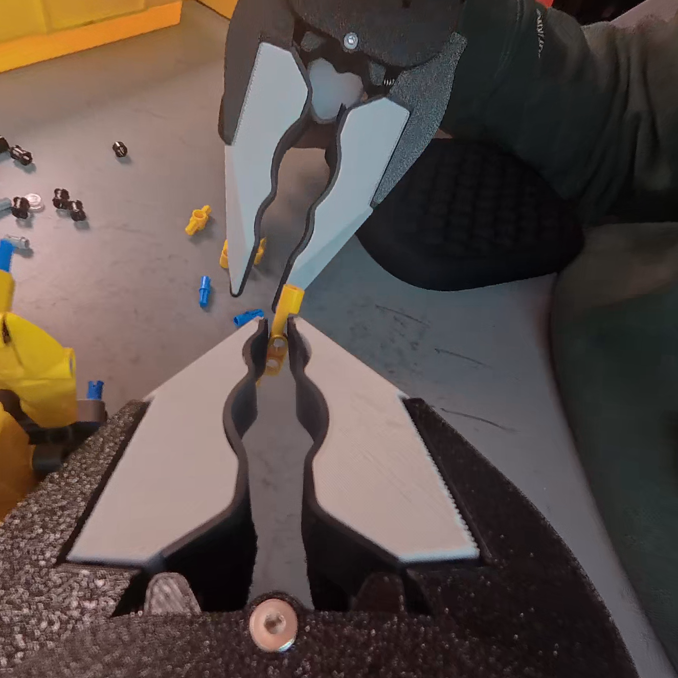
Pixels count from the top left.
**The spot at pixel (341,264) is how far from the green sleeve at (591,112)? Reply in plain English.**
The spot at pixel (341,264) lies at a distance from the green sleeve at (591,112) of about 0.208 metres.

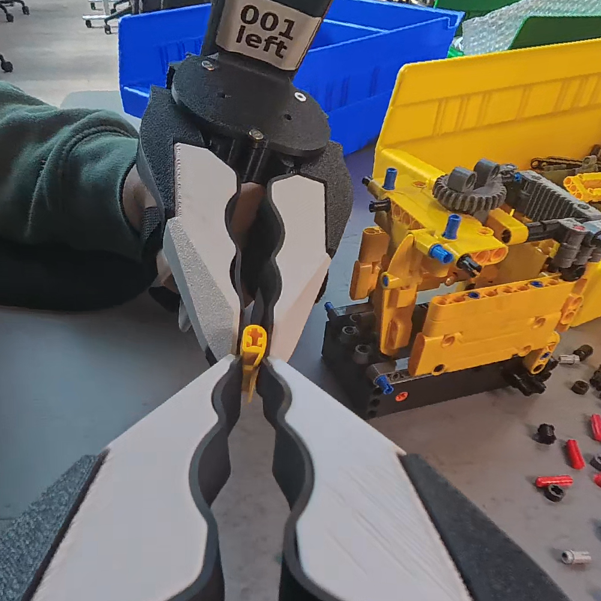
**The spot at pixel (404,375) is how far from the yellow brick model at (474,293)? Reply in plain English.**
The spot at pixel (404,375) lies at a distance from the yellow brick model at (474,293) of about 0.049 metres.

